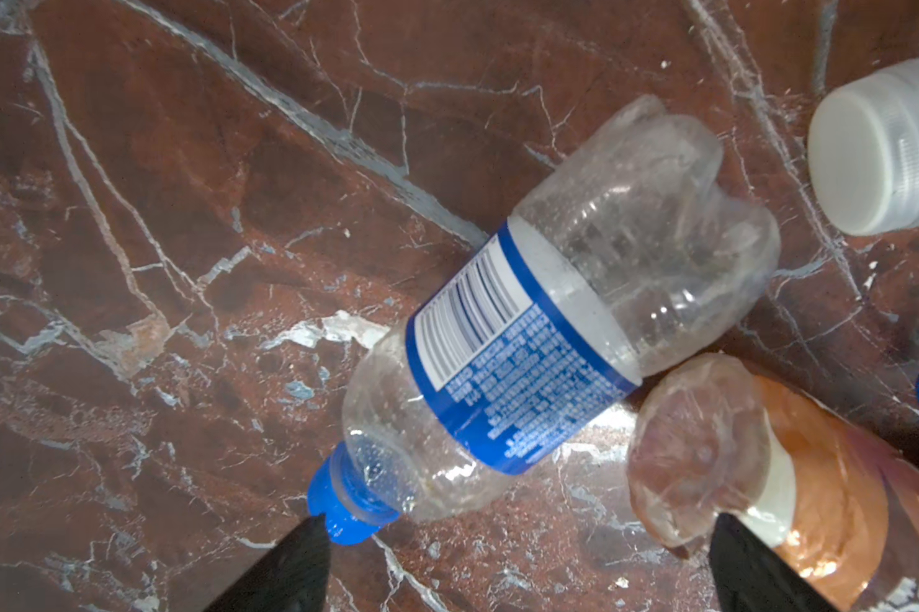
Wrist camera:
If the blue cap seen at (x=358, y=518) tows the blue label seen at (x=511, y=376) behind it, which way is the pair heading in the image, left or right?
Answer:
left
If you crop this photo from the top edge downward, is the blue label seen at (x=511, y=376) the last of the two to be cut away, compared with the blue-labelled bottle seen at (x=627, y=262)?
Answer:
yes
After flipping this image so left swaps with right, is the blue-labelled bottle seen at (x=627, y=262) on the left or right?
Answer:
left
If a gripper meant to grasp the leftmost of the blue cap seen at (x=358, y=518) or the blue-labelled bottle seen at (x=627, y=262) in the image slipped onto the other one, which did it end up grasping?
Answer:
the blue-labelled bottle
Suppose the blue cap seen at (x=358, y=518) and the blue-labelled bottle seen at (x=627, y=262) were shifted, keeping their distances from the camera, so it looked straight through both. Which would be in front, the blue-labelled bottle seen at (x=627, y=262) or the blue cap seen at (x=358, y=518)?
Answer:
the blue-labelled bottle
